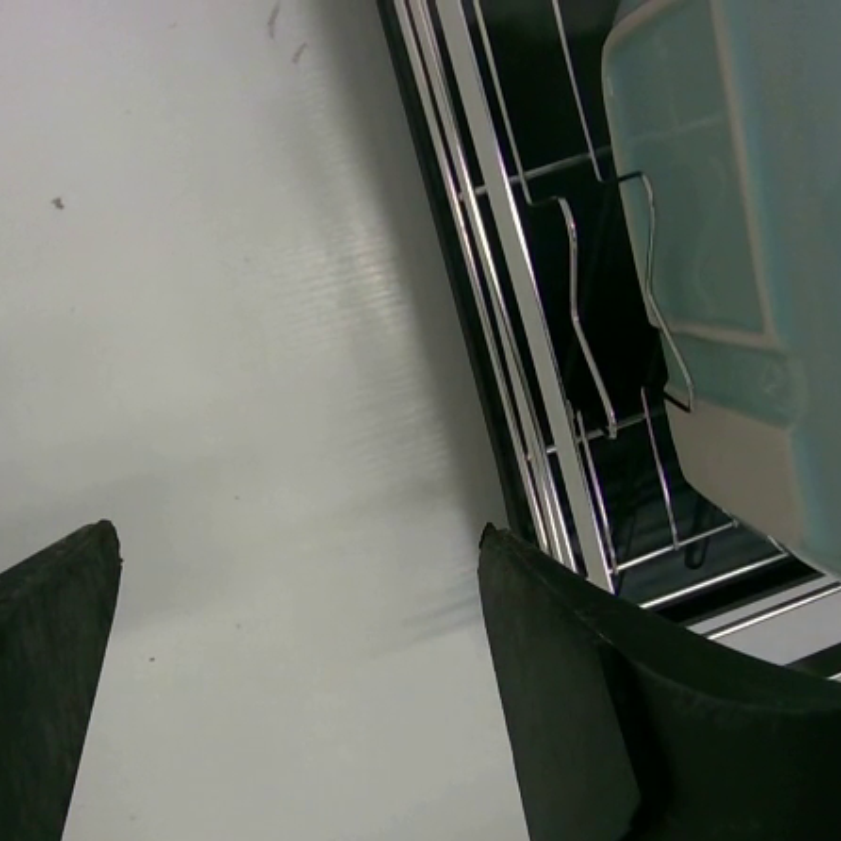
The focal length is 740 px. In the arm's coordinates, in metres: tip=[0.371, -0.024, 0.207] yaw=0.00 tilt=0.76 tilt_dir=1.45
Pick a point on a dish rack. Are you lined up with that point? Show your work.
Dish rack: pixel (510, 83)
Spot straight below the gripper: (264, 445)
Offset right in the picture ≈ 0.093 m
Offset up in the picture ≈ 0.143 m
Picture right, in the arm's axes = (cos(yaw), sin(yaw)) = (cos(0.00), sin(0.00)) = (1.000, 0.000)
Picture up, in the arm's axes = (-sin(yaw), cos(yaw)) = (0.000, 1.000)
Move = offset right × picture right + offset up × picture up = 0.093 × (1.000, 0.000) + 0.143 × (0.000, 1.000) = (0.093, 0.143) m
Goal = tip + move = (0.371, -0.024) + (0.093, 0.143) = (0.464, 0.119) m
Length of the move = √(0.093² + 0.143²) = 0.171 m
Lined up (within 0.02 m)? 0.171 ≥ 0.02, so no
